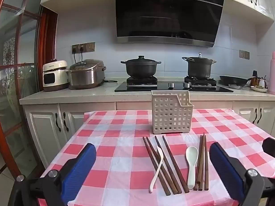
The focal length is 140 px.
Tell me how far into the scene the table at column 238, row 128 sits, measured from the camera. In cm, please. I'd say 52.2 cm.
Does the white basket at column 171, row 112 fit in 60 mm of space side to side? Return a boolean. false
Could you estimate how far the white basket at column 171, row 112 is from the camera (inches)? The depth is 18.9 in.
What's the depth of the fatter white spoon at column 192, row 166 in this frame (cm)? Looks like 30.2 cm.
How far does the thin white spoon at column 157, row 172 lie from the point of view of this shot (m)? 0.297 m or so.
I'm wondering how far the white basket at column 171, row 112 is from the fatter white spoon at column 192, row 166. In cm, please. My estimate is 21.8 cm.
